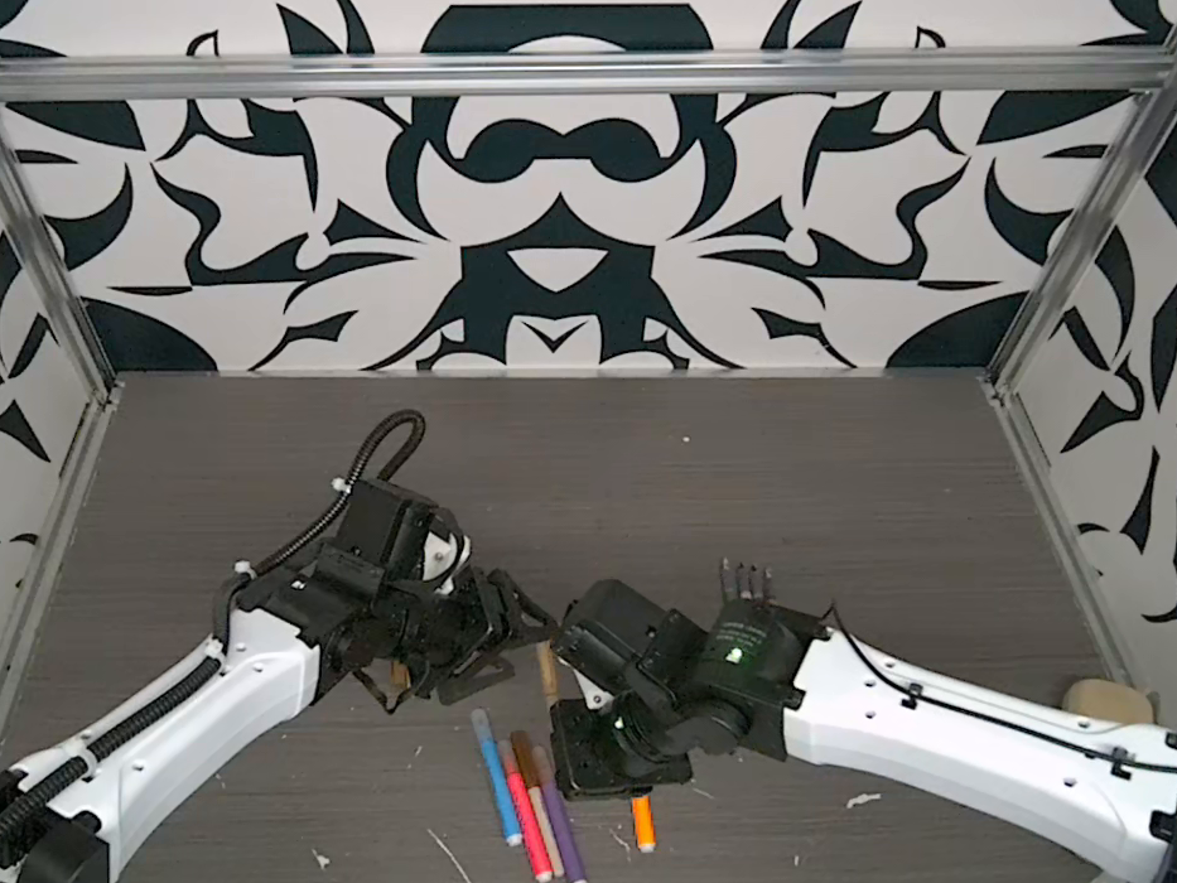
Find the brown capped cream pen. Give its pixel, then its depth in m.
(522, 743), 0.916 m
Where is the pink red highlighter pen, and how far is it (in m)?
(535, 845), 0.848 m
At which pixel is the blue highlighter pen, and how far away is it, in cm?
(511, 833), 85.7 cm
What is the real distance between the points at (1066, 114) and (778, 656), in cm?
79.9
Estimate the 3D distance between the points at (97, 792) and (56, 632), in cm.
62.6
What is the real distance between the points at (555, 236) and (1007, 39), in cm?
50.1
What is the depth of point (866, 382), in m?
1.258
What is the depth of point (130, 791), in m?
0.465
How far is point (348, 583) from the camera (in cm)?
66.4
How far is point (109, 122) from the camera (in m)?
1.010
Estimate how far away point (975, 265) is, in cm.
115.0
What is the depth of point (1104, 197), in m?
1.047
